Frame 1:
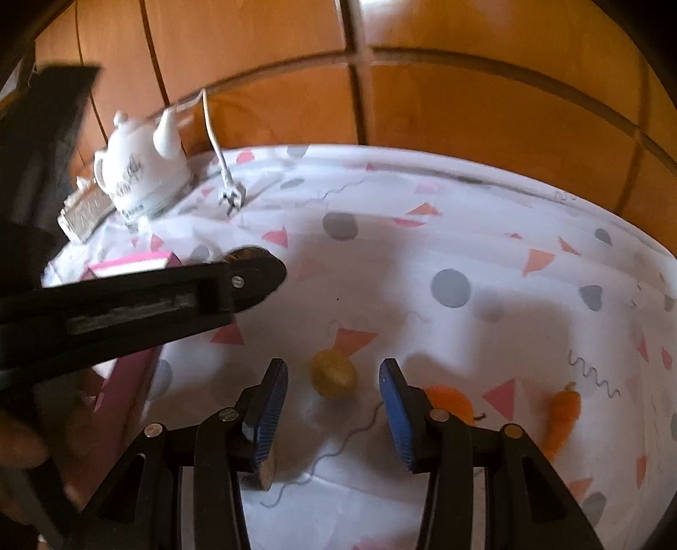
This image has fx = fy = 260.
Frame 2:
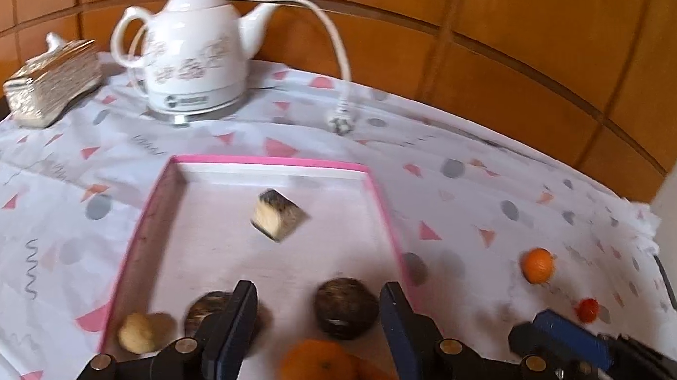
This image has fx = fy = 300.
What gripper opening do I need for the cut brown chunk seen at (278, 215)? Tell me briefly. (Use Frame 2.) Probably around 3.9 cm.
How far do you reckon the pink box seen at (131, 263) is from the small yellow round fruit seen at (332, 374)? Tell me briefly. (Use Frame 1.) Approximately 22.8 cm.
